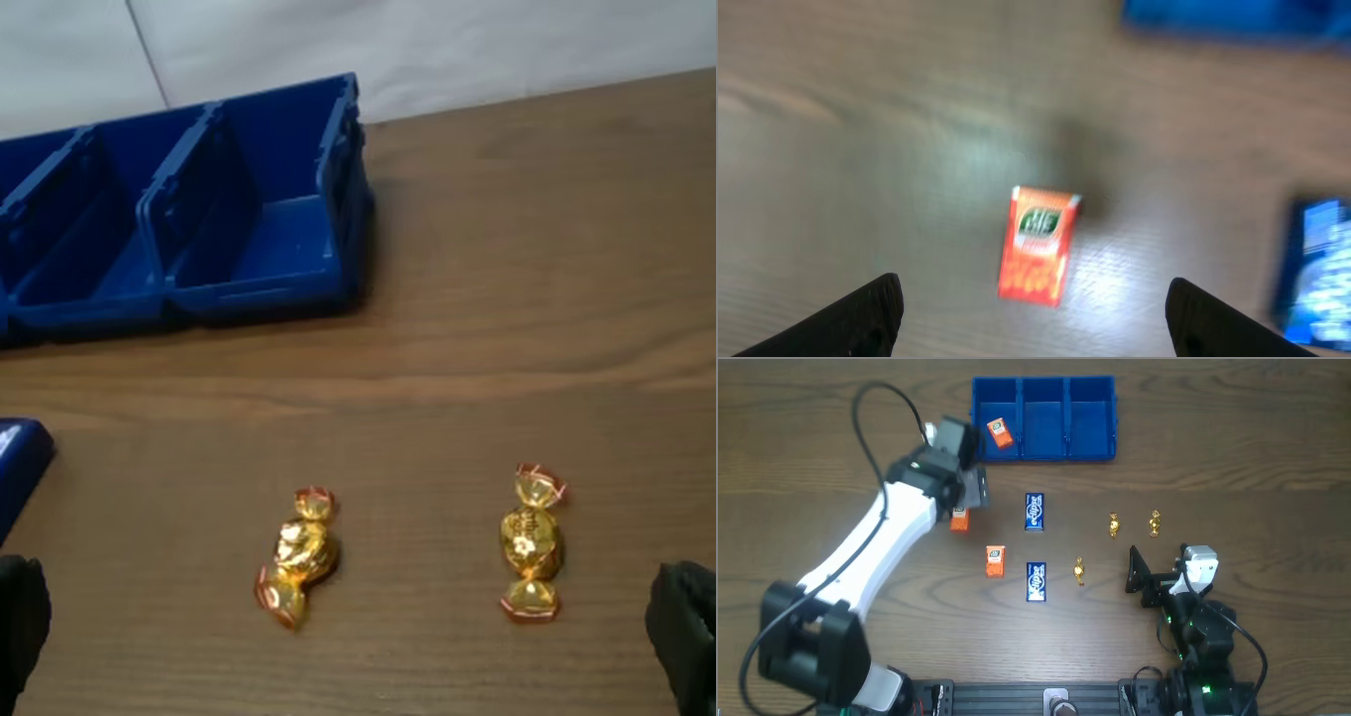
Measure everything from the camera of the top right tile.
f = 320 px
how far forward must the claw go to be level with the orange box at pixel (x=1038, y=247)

Close to 3.1 in.

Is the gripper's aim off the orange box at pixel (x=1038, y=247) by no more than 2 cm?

no

